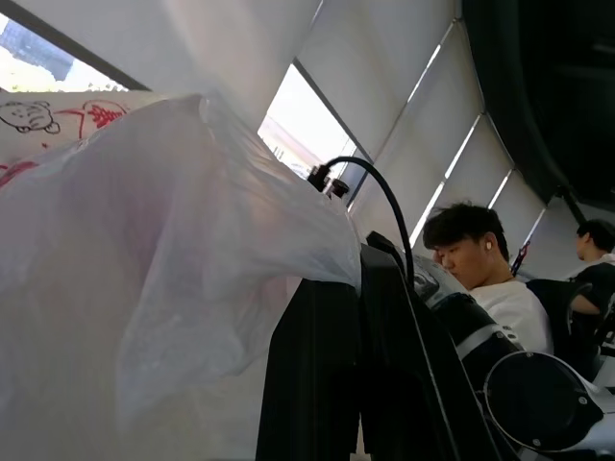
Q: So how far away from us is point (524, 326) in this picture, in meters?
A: 0.91 meters.
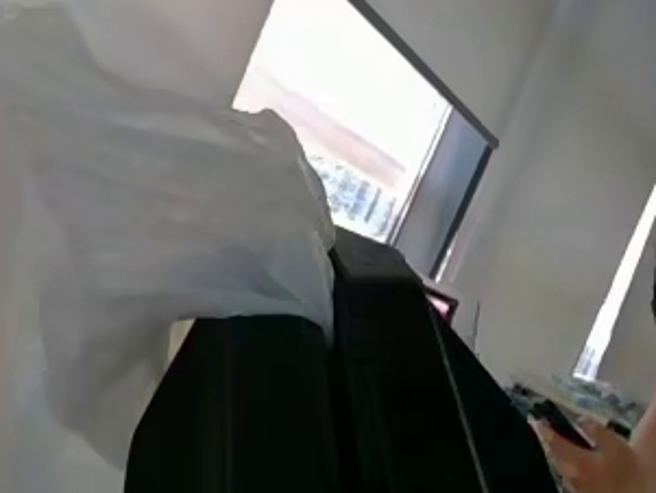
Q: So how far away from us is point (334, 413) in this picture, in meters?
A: 0.07 meters.
